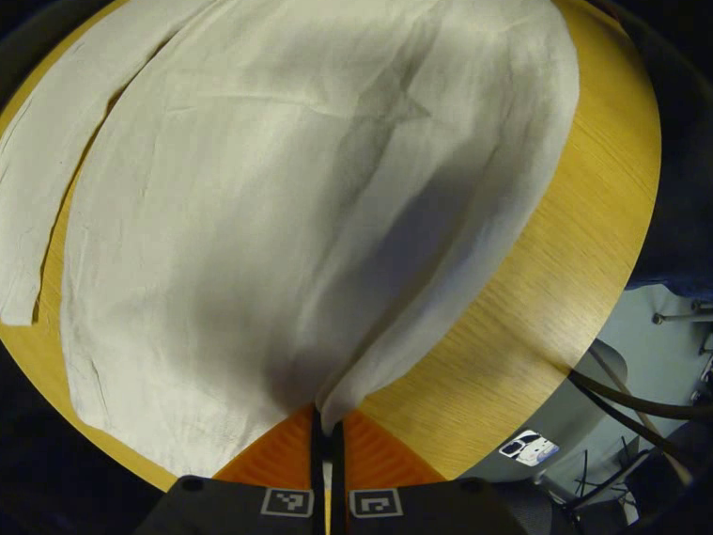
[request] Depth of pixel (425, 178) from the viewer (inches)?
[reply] 4.2 in.
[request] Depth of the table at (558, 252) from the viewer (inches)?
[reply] 4.1 in.
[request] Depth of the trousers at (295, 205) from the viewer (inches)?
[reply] 4.3 in.
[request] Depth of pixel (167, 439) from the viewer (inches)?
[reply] 4.9 in.
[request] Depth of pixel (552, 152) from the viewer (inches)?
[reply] 3.8 in.
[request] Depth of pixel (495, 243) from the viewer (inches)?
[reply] 4.1 in.
